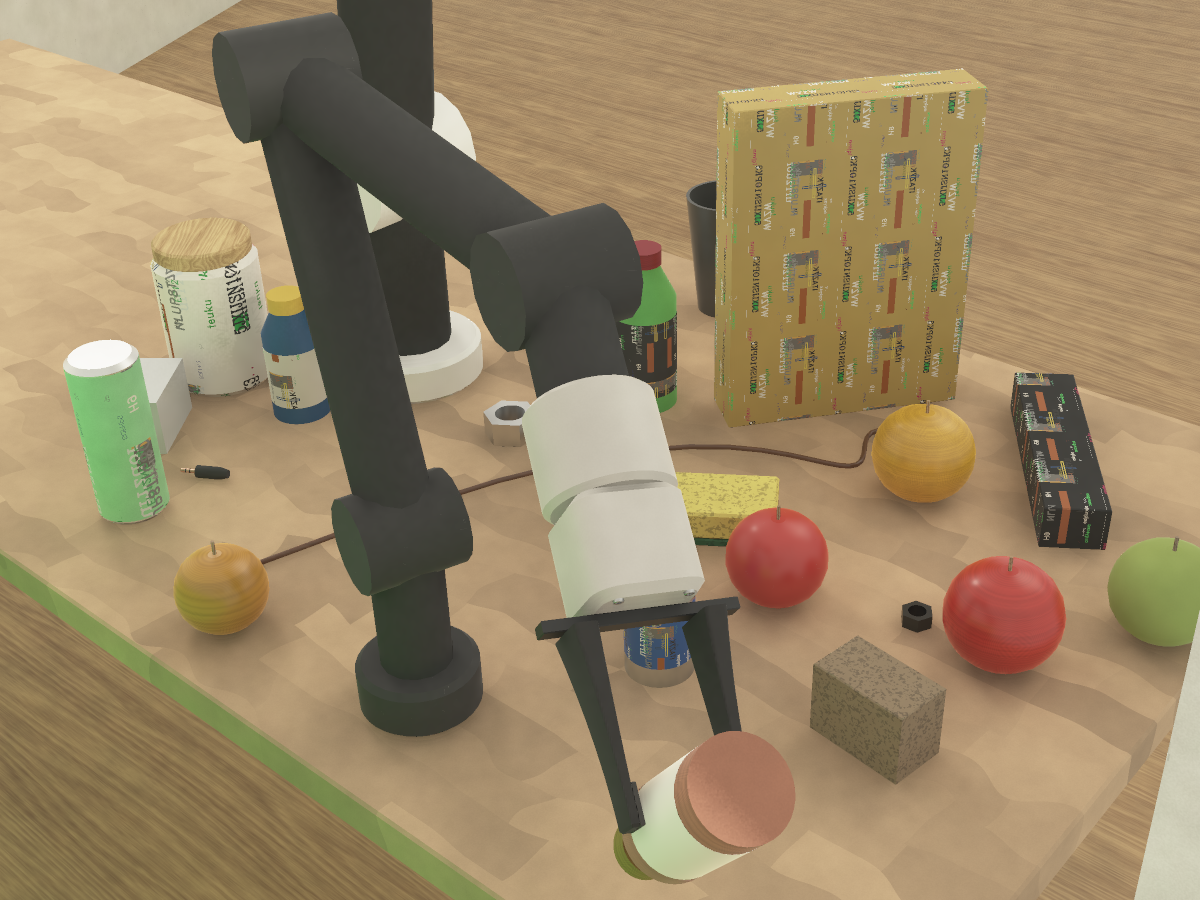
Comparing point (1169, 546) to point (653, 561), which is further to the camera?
point (1169, 546)

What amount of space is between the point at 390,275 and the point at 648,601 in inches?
25.38

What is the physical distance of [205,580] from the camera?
991mm

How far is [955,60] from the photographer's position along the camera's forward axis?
14.110ft

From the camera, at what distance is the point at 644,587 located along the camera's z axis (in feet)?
2.151

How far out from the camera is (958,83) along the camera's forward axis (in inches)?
44.56

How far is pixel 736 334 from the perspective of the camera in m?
1.190

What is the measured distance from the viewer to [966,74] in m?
1.149

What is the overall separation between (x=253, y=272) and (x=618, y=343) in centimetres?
63.6

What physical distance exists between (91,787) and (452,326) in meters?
0.952

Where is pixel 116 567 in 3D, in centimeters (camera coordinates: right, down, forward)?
(-35.1, 8.5, 109.5)

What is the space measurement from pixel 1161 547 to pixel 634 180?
274.4 centimetres

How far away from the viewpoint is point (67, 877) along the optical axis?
1.792 m

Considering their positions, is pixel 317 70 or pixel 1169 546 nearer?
pixel 317 70

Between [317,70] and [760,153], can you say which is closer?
[317,70]

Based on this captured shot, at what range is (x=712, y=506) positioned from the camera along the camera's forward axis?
108.8cm

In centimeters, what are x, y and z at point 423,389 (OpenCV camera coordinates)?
(-14.9, -5.1, 127.5)
